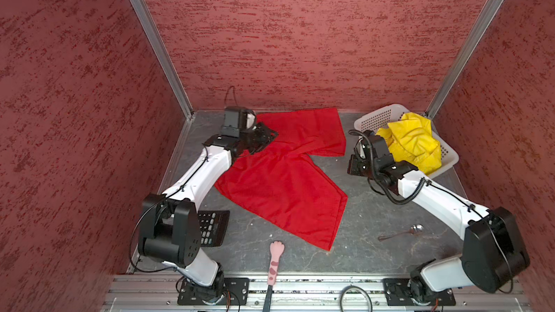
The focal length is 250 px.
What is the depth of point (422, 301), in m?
0.679
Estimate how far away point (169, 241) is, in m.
0.451
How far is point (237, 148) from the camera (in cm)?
64.5
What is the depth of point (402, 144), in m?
0.993
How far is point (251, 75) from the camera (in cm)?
110.2
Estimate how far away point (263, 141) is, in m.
0.780
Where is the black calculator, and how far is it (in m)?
(215, 221), 0.863 m
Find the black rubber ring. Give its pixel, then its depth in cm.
(369, 301), 72.8 cm
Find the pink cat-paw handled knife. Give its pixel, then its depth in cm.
(276, 248), 81.3 cm
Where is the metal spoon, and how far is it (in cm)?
(418, 228), 85.8 cm
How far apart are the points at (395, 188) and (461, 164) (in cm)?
61.5
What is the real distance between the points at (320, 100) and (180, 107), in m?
0.671
